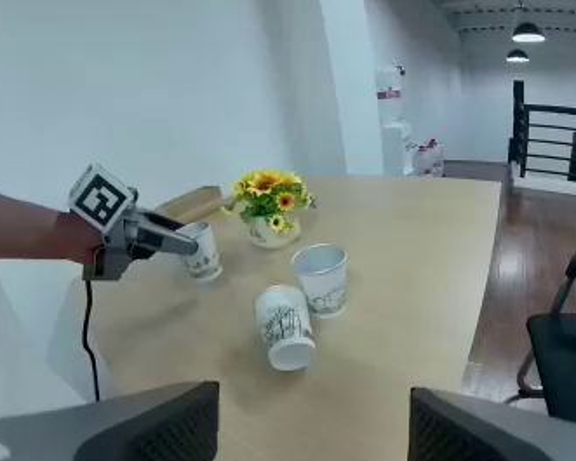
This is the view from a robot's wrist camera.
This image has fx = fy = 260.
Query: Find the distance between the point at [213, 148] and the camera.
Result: 108.1 cm
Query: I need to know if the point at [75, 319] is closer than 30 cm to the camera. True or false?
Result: false
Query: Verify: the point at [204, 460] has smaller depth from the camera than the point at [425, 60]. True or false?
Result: true
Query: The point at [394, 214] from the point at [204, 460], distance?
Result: 62.7 cm
